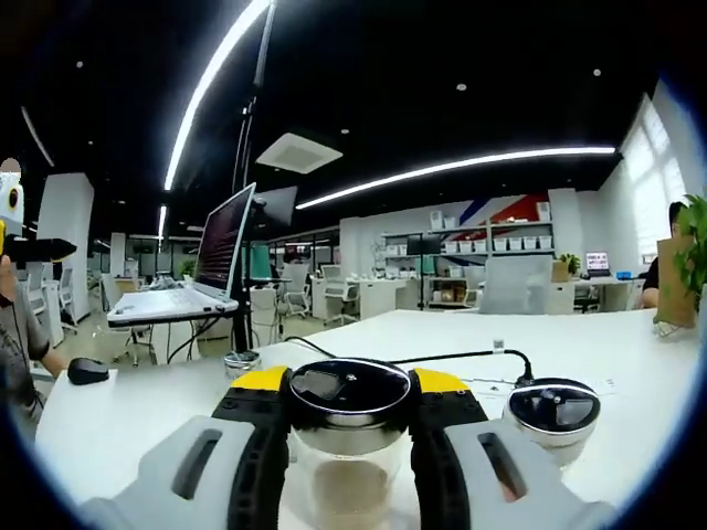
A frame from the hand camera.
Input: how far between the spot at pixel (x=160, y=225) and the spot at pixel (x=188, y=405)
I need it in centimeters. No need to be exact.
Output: 547
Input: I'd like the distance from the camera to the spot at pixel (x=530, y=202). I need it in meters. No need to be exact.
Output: 3.71
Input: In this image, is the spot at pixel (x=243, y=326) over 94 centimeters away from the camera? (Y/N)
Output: N
